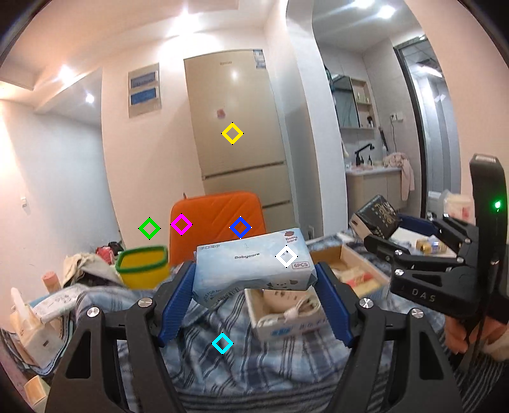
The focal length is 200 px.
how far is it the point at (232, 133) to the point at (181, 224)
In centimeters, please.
roughly 67.0 cm
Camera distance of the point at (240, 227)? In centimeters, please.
roughly 62.6 cm
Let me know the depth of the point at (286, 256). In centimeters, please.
roughly 11.1 cm
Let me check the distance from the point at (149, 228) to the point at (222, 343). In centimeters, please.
roughly 162.2 cm
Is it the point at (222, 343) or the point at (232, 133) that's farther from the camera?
the point at (232, 133)
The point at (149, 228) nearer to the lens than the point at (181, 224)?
no
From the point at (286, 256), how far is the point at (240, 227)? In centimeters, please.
roughly 51.9 cm
